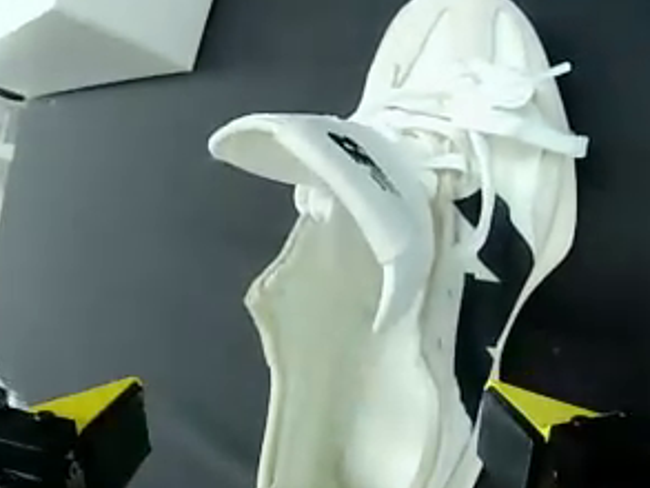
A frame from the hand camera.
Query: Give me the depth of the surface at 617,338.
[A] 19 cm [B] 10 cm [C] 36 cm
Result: [A] 19 cm
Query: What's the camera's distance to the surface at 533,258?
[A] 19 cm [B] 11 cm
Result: [A] 19 cm
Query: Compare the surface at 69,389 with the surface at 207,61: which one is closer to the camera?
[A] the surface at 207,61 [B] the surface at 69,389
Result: [A] the surface at 207,61
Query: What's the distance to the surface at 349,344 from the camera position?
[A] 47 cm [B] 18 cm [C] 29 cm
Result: [B] 18 cm
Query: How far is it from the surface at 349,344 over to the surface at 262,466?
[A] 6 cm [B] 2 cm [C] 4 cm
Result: [A] 6 cm
